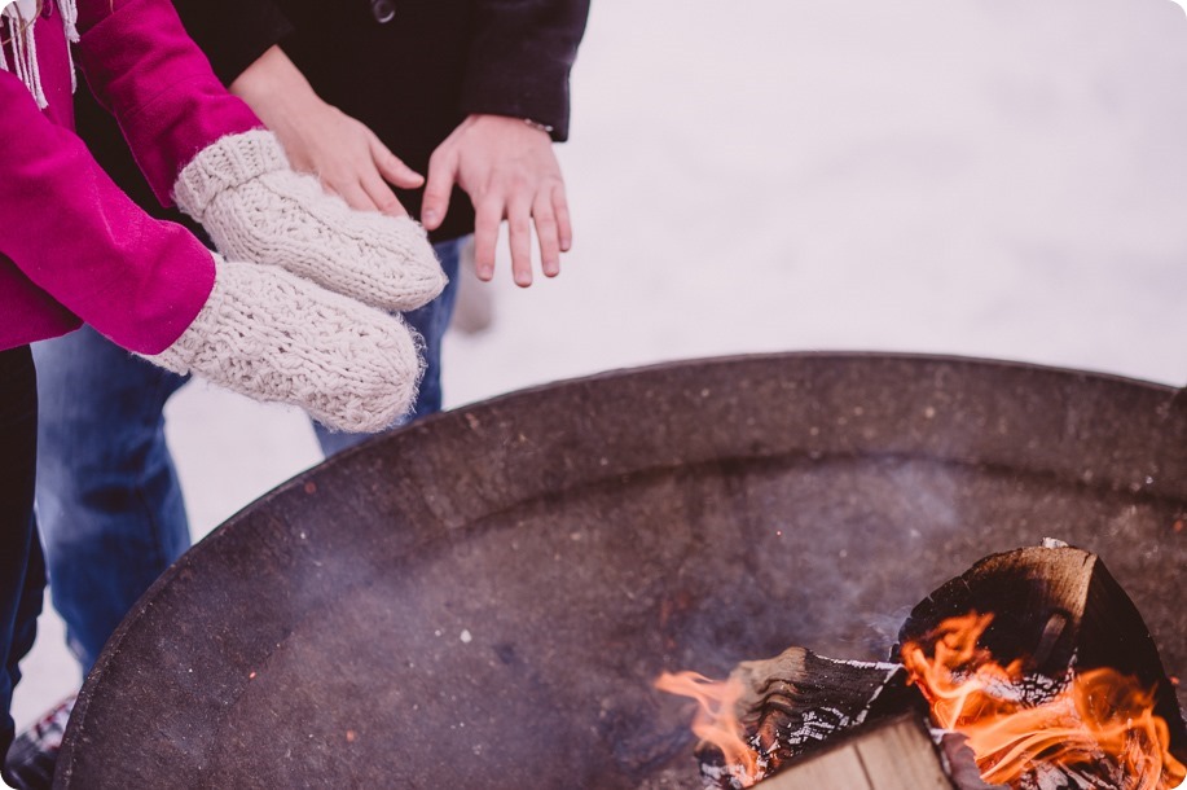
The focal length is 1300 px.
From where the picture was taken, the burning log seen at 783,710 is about 42.4 inches away.
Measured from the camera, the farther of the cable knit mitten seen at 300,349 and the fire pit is the fire pit.
